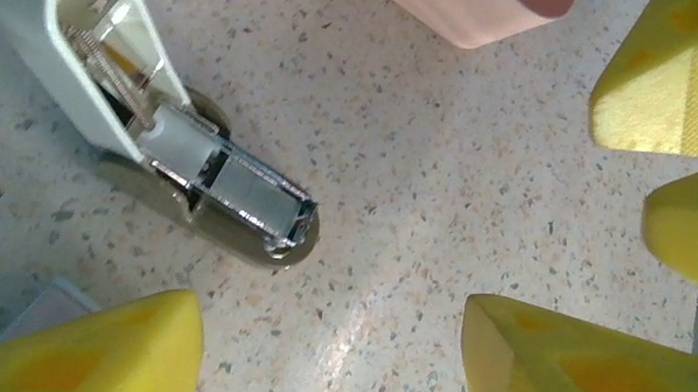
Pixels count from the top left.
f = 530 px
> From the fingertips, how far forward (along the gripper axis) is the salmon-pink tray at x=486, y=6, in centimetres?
12.3 cm.
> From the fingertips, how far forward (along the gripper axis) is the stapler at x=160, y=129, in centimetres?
5.3 cm.
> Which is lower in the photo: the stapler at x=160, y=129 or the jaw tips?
The jaw tips.
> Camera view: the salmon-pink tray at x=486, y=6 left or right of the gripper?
Right.
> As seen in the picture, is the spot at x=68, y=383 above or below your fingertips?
Below.
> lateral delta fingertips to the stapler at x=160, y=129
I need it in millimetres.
Left by 44 mm.
